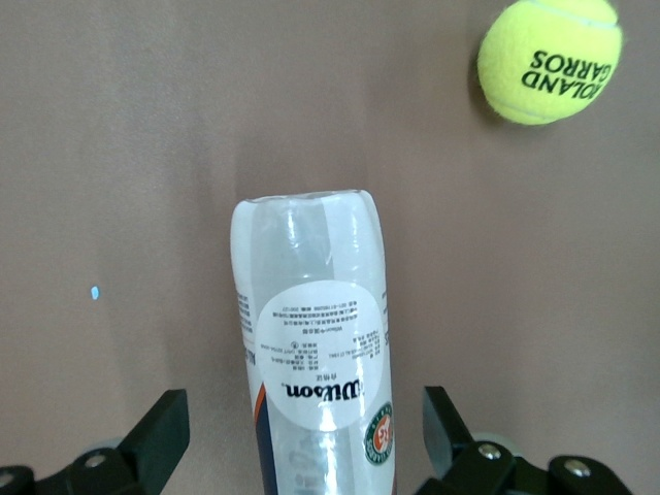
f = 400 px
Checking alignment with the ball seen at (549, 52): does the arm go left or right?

right

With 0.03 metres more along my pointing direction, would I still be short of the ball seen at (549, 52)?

yes

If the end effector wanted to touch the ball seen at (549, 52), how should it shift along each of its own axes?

right: 0.114 metres, up: 0.150 metres, forward: 0.041 metres

